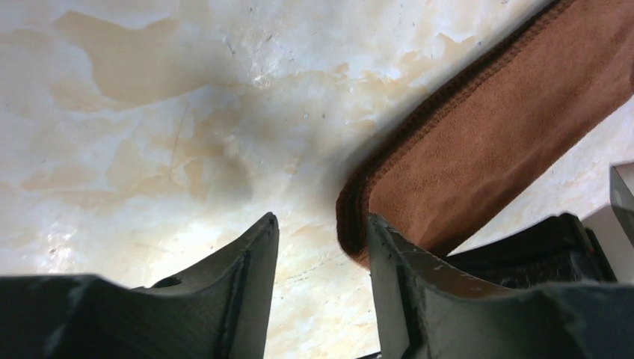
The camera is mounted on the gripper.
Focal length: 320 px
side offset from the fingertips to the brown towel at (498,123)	right by 11.1 centimetres
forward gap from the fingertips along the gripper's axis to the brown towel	7.7 centimetres
